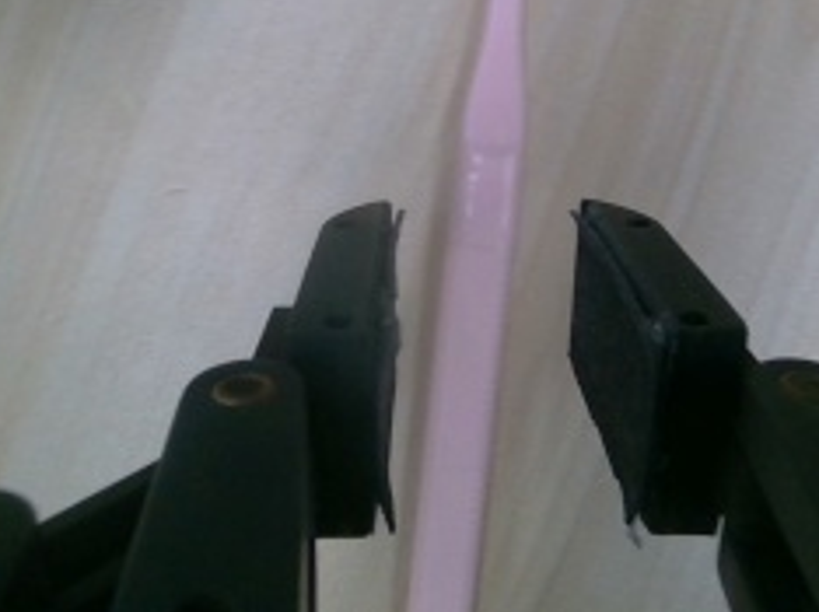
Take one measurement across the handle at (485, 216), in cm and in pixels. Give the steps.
Actual span ≈ 1.3 cm
Opposite edges: (455, 213), (517, 220)
Apparent span = √((517 − 455)² + (220 − 213)²) = 62 px
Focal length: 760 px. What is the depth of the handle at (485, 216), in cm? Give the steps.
Depth = focal length × actual span / apparent span = 760 × 1.3 / 62 = 15.9 cm
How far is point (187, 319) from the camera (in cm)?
14.9
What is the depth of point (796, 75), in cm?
15.2
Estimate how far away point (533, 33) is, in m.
0.151
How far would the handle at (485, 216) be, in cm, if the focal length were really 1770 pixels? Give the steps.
Depth = focal length × actual span / apparent span = 1770 × 1.3 / 62 = 37.1 cm
